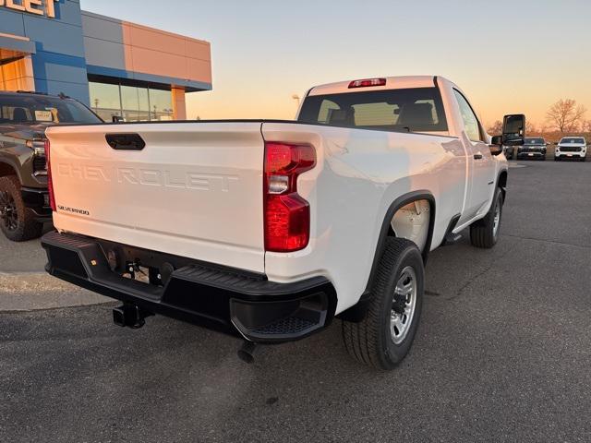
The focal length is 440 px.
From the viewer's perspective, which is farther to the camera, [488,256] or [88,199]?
[488,256]

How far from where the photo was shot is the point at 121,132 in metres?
2.44

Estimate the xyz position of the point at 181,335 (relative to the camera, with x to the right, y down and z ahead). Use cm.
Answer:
(-87, 87, 336)

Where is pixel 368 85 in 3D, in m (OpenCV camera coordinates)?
(0.75, -1.40, 4.54)

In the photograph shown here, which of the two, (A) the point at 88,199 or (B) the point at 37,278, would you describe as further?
(B) the point at 37,278

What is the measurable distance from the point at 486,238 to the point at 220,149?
4.77 meters

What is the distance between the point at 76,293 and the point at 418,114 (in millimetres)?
3696

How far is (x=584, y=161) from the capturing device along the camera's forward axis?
2952cm

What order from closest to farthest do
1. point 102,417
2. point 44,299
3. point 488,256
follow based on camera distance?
point 102,417, point 44,299, point 488,256

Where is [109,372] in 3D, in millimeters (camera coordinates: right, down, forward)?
(-1200, 974, 2855)

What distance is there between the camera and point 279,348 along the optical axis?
10.5ft

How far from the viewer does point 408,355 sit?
3.08m

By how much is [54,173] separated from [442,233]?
2.98 metres

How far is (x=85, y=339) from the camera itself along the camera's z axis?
130 inches

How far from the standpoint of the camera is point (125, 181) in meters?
2.50

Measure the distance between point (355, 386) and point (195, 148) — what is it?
171 cm

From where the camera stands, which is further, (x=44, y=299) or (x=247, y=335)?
(x=44, y=299)

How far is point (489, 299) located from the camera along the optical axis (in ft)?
13.5

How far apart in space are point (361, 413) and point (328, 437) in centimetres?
28

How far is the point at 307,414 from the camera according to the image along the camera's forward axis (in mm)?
2445

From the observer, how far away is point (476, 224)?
567cm

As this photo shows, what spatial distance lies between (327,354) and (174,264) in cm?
131

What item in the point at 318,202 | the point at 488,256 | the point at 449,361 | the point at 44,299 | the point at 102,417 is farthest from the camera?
the point at 488,256
